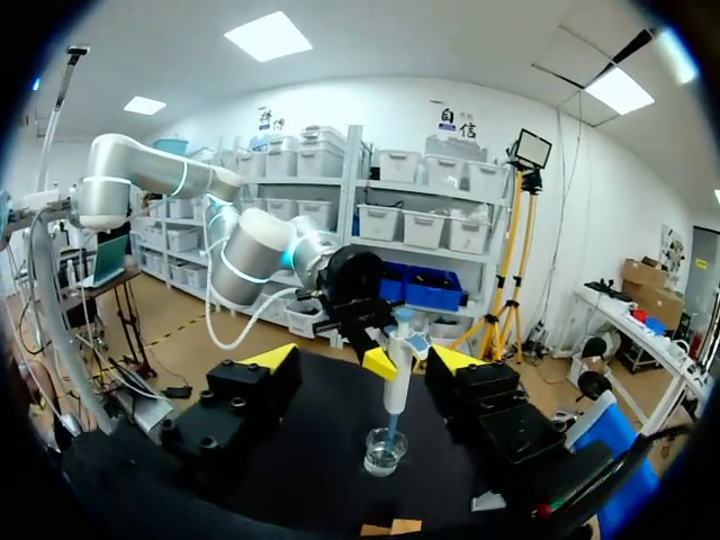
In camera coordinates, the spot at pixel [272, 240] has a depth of 35.7 centimeters.
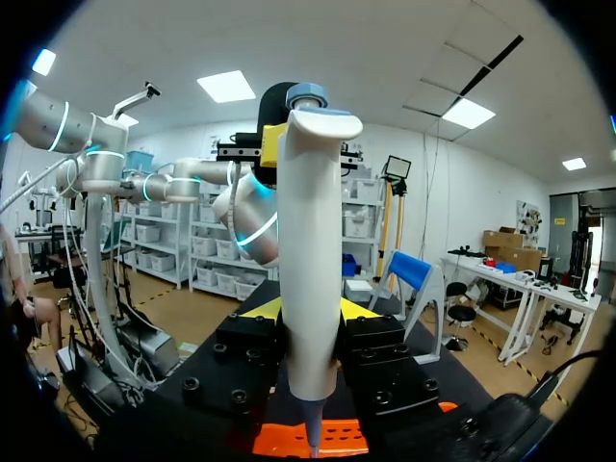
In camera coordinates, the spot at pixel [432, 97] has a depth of 170.7 centimeters.
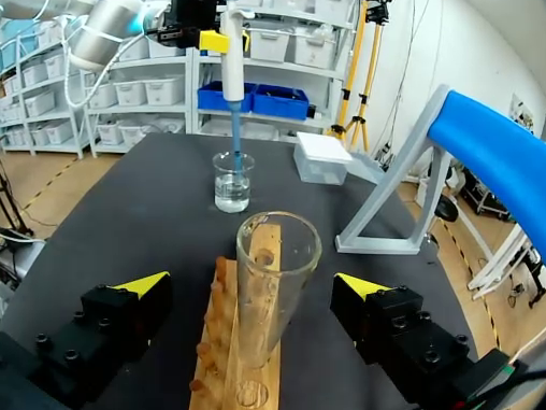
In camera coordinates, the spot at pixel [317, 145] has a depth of 47.9 centimeters.
